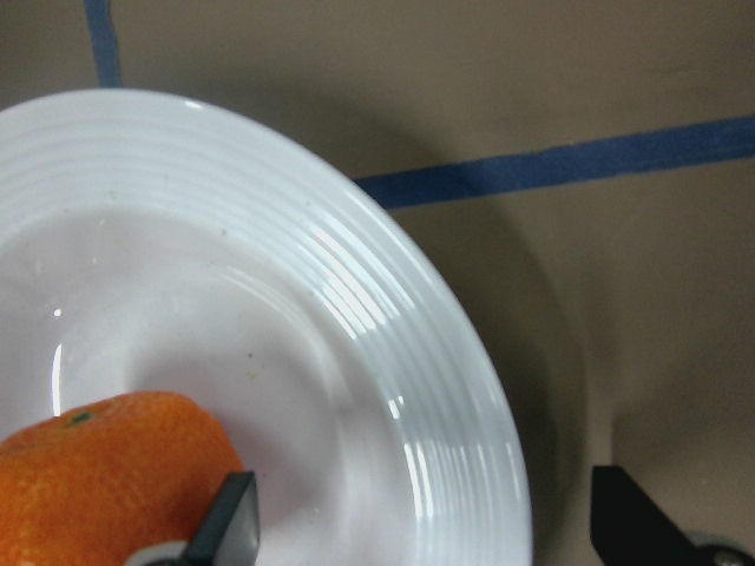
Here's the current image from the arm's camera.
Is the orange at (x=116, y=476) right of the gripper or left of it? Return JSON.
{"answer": "left"}
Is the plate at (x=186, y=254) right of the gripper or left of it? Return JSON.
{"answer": "left"}
